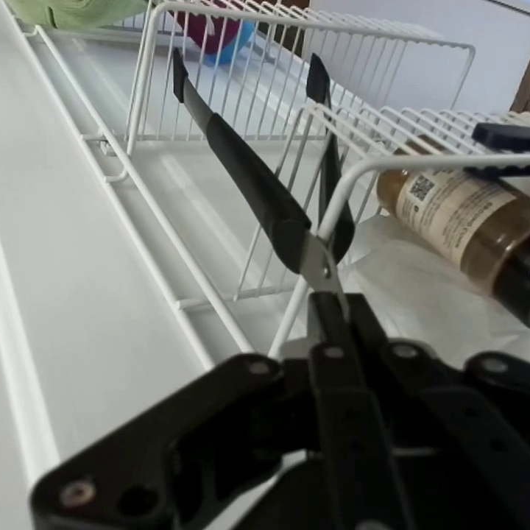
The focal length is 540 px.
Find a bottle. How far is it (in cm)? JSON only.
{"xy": [520, 251], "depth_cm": 22.3}
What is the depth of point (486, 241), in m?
0.23
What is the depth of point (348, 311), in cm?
15.1
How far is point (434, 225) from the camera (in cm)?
25.4
